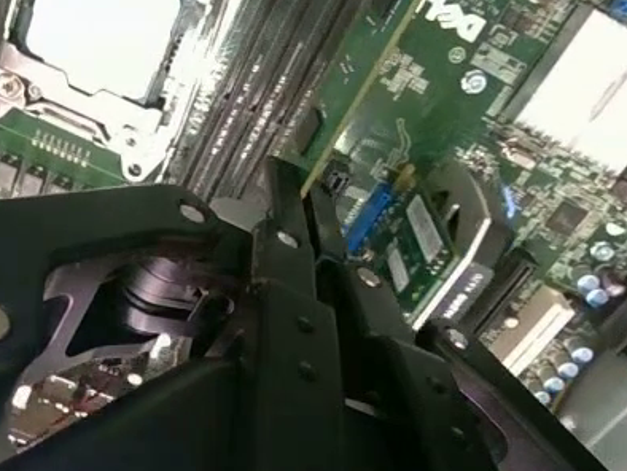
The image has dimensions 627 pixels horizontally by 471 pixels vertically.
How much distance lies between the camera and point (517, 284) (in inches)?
9.97

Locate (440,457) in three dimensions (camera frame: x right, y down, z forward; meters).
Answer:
(0.016, 0.028, 0.081)

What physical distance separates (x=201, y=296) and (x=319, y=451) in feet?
0.17

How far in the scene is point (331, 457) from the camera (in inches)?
2.82

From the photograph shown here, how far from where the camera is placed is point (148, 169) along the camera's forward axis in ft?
0.76

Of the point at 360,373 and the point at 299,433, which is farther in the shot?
the point at 360,373

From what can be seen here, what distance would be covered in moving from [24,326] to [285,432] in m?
0.03

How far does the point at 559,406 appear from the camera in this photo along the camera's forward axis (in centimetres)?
29.1

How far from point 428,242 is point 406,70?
65mm

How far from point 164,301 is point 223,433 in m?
0.04

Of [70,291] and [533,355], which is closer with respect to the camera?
[70,291]

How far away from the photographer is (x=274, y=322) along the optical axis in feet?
0.30

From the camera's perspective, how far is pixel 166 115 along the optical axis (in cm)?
21.8

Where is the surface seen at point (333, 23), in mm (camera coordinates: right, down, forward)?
(6, -69, 207)

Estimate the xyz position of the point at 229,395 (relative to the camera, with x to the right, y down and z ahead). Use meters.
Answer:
(-0.011, 0.021, 0.082)

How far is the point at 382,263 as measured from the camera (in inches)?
8.40

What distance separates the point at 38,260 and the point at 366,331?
5.5 centimetres

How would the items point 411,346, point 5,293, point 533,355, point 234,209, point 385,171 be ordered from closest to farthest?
point 5,293 → point 411,346 → point 234,209 → point 385,171 → point 533,355

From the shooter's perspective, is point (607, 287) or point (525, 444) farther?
point (607, 287)

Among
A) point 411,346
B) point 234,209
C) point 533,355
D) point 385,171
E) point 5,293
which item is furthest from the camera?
point 533,355

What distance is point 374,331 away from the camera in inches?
4.31

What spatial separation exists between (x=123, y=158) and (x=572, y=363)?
0.20 metres

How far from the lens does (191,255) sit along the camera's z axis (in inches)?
4.40
